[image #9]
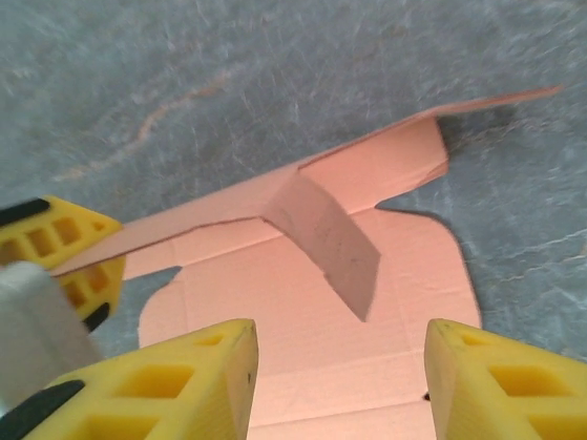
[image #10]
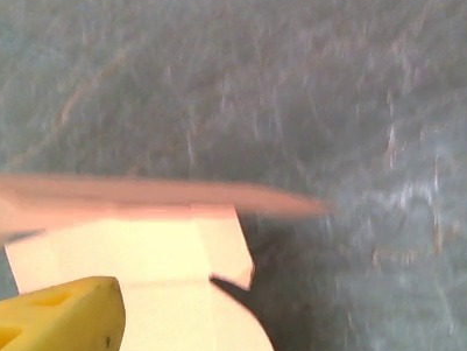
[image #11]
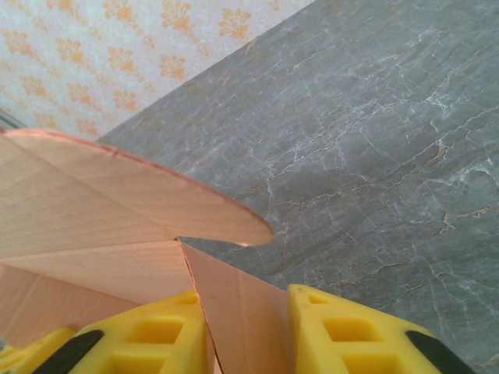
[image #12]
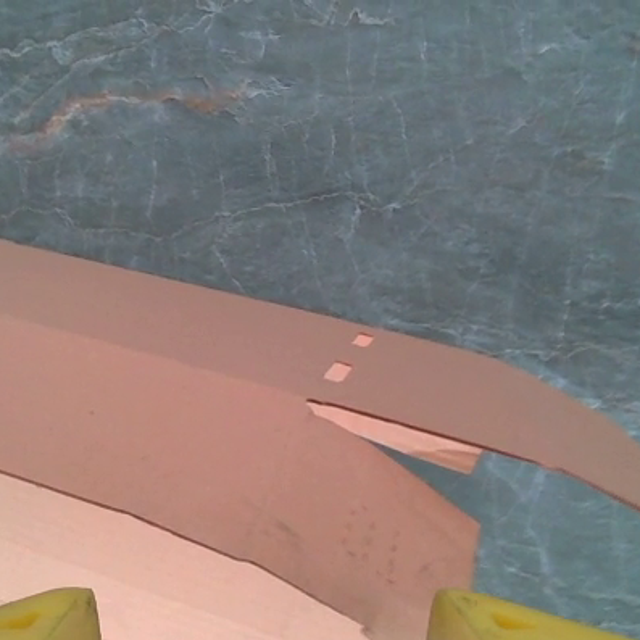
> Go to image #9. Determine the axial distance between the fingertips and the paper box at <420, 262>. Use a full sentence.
Projected onto the approach axis, the distance from the fingertips to the paper box at <420, 262> comes to 11.1 centimetres.
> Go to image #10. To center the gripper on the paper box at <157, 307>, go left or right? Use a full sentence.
Compared with the jaws, the paper box at <157, 307> is off to the left.
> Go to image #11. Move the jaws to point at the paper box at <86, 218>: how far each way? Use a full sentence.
To center the paper box at <86, 218> on the tool axis, the gripper moves 4.1 centimetres to the left and 3.2 centimetres up.
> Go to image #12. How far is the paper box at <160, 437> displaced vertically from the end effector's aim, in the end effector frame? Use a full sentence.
In the wrist camera image, the vertical offset of the paper box at <160, 437> from the gripper's pointing line is 1.0 centimetres up.
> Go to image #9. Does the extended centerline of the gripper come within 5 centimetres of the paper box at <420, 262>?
No
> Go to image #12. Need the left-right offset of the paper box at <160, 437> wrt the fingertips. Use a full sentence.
The side offset from the fingertips to the paper box at <160, 437> works out to 2.0 centimetres to the left.
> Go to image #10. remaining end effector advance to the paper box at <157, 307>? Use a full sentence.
The approach-axis offset between the TCP and the paper box at <157, 307> is 9.8 centimetres.
